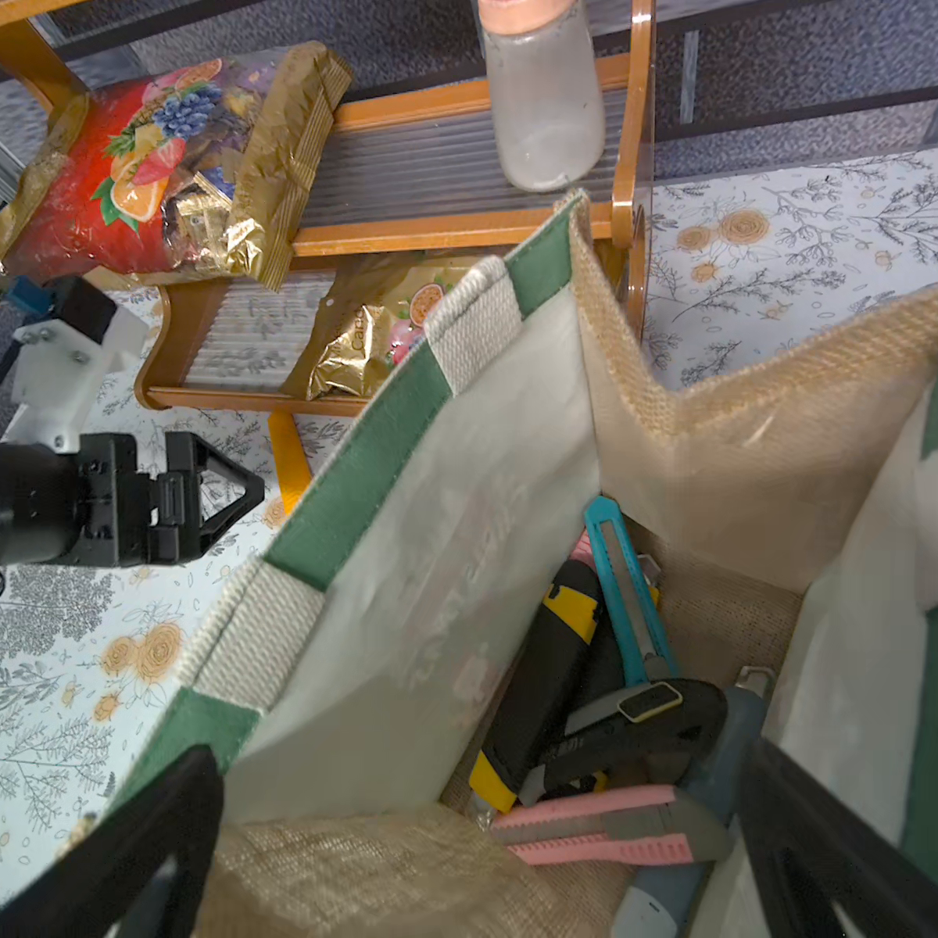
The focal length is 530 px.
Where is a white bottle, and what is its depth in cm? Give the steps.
Position in the image: (535, 34)
Opposite edges: (491, 98), (599, 83)
Span in the image = √((599 − 491)² + (98 − 83)²) = 109 px
Physical span ≈ 5.8 cm
Distance from the camera = focal length × physical span ÷ span in the image = 530 × 5.8 ÷ 109 = 28.2 cm
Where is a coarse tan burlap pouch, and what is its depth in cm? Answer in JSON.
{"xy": [821, 486], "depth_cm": 21.1}
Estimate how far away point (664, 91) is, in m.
0.484
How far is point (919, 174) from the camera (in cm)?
44.3
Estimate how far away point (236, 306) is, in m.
0.602
